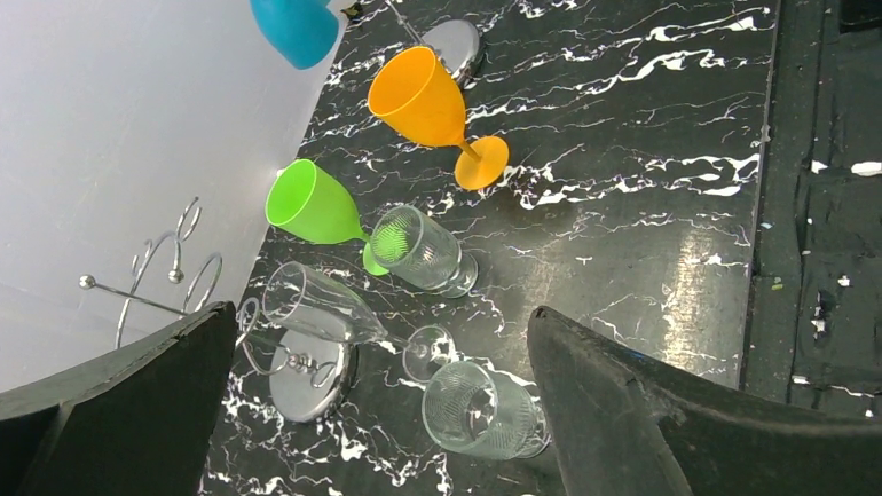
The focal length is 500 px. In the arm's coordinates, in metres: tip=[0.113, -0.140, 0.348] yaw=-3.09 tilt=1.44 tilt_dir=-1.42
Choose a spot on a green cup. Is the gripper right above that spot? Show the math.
Green cup: at (309, 206)
Where the gripper would land: (650, 452)
Offset right in the picture: about -0.240 m
Offset up in the picture: about 0.249 m
Picture right, in the arm's axes = (cos(yaw), sin(yaw)) = (cos(-3.09), sin(-3.09)) = (-0.999, -0.052)
Picture up, in the arm's axes = (-sin(yaw), cos(yaw)) = (0.052, -0.999)
Move = offset right * picture right + offset up * picture up = -0.240 * (-0.999, -0.052) + 0.249 * (0.052, -0.999) = (0.253, -0.236) m
Goal = tip + move = (0.113, -0.140) + (0.253, -0.236) = (0.366, -0.376) m
Distance to move = sqrt(0.253^2 + (-0.236)^2) = 0.346 m
Lined up (within 0.02 m)? 0.346 >= 0.02, so no
